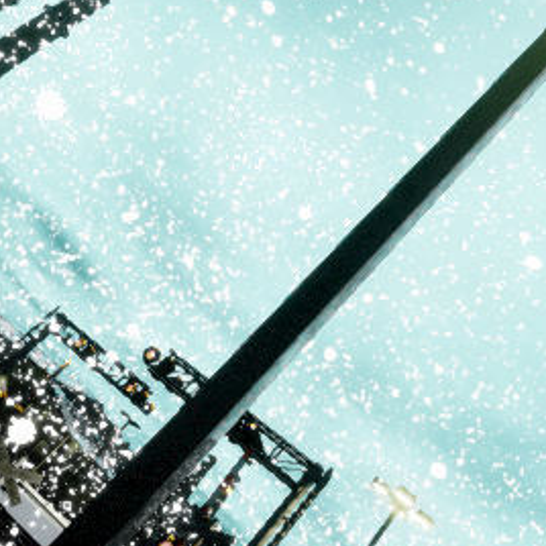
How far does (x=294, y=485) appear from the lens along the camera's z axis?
22.1 m

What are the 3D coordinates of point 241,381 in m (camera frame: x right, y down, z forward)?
(-0.14, 0.50, 2.92)

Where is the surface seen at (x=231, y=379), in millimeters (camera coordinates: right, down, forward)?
(-184, 490, 2926)

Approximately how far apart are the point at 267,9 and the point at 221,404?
5.51 m

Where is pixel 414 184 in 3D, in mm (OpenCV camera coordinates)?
(769, -467, 3518)

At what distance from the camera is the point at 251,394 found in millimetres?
2951

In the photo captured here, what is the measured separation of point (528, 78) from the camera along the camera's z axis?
3.94m

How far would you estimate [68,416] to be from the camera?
6137 centimetres

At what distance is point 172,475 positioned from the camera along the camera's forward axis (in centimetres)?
271

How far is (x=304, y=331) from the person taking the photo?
10.0 feet

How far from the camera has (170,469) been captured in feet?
8.89

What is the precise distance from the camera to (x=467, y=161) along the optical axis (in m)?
3.74

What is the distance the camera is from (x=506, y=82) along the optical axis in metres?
3.93
